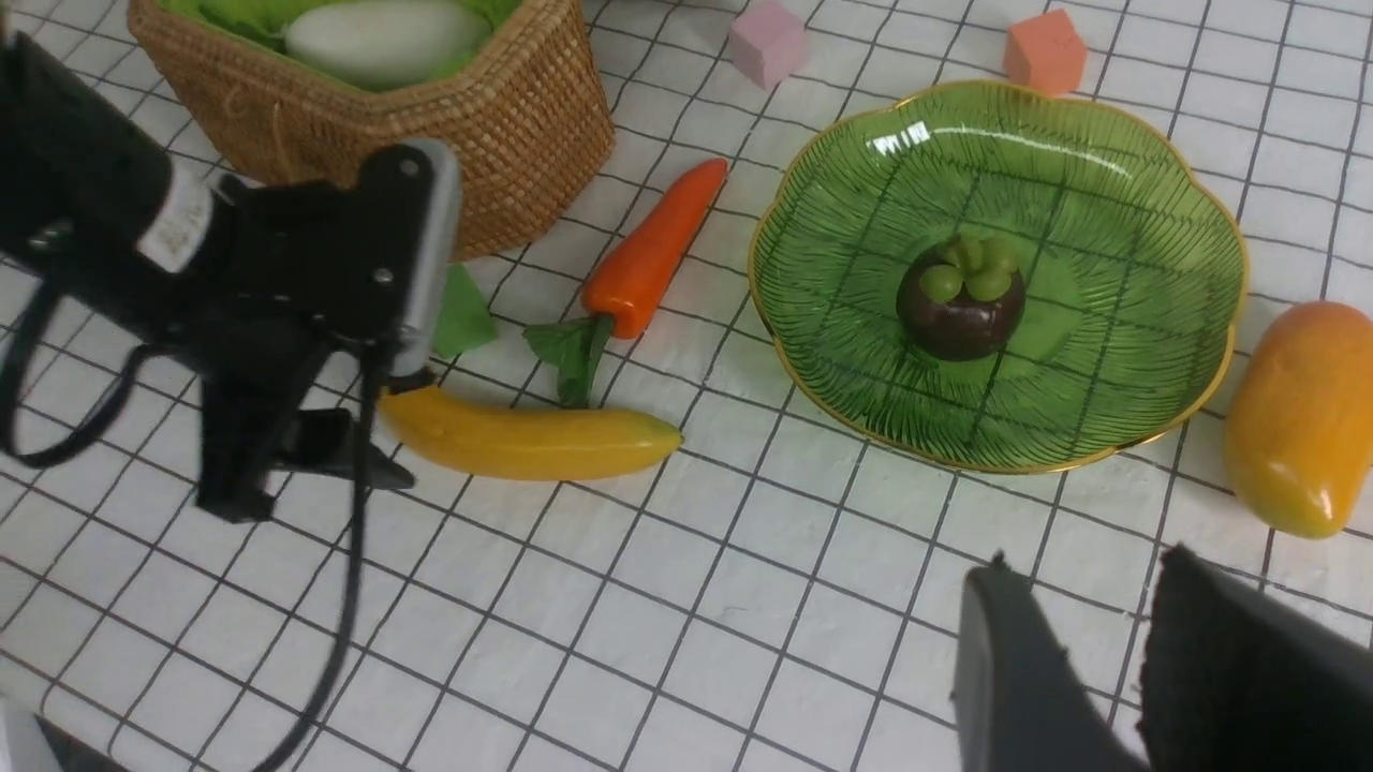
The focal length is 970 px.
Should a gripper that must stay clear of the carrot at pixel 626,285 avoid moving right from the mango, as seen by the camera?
no

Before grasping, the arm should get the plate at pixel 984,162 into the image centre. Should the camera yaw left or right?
right

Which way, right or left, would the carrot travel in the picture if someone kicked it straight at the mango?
right

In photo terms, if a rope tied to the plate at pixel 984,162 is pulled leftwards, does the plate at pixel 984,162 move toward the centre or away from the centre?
toward the centre

